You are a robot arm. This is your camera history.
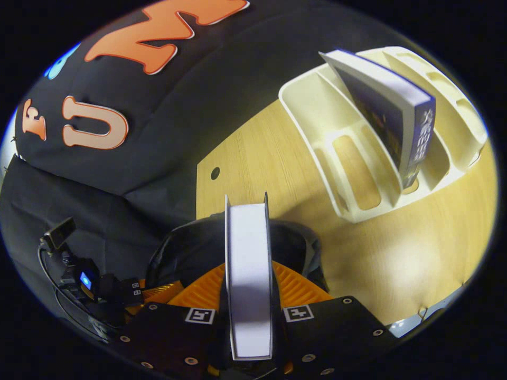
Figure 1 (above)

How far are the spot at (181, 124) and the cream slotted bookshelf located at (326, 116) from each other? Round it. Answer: ~47 cm.
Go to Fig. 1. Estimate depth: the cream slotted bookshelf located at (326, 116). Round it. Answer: ~30 cm.
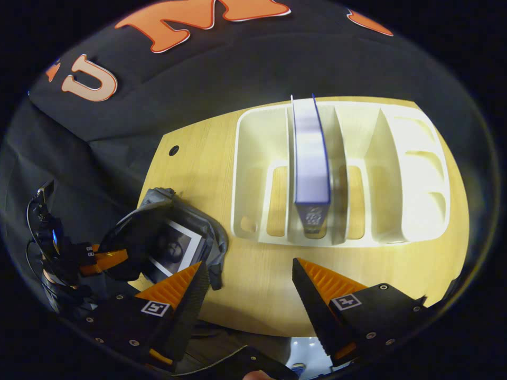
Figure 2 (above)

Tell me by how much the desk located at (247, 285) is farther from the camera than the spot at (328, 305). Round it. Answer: ~26 cm.
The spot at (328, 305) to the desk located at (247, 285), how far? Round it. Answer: ~32 cm.
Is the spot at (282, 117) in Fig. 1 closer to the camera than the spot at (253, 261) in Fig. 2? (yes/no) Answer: No.
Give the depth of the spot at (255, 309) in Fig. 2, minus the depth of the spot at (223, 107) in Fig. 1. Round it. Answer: -20 cm.
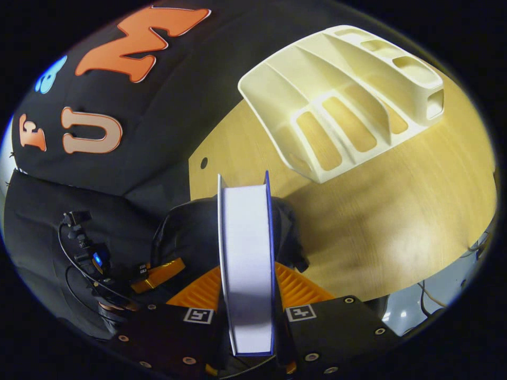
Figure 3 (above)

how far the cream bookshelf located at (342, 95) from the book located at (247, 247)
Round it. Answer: ~41 cm.
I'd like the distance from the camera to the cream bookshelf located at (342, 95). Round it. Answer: ~30 cm.
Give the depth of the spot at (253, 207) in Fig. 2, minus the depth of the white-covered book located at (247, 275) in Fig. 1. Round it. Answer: 23 cm.
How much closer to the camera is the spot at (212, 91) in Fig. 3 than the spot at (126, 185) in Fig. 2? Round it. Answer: 39 cm.
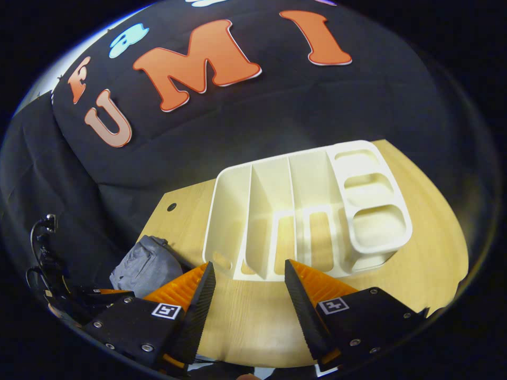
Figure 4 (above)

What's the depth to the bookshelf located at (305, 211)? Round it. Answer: ~39 cm.
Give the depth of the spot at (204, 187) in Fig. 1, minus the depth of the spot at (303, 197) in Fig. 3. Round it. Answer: 33 cm.
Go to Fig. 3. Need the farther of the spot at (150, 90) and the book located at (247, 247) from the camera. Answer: The spot at (150, 90).
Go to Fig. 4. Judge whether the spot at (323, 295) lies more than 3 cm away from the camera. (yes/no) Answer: Yes.
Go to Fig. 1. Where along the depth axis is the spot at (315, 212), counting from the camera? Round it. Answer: ~34 cm.
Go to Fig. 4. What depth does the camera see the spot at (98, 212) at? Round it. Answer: ~71 cm.
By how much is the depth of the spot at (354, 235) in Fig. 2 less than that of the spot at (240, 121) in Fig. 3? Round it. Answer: 26 cm.
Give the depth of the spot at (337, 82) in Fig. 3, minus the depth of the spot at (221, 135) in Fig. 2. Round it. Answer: -27 cm.
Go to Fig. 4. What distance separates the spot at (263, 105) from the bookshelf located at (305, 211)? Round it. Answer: ~36 cm.
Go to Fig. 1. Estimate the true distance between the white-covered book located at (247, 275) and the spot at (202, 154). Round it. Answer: ~70 cm.
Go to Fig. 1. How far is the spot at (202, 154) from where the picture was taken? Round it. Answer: ~72 cm.
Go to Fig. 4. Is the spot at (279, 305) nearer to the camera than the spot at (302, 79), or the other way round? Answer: The spot at (279, 305).
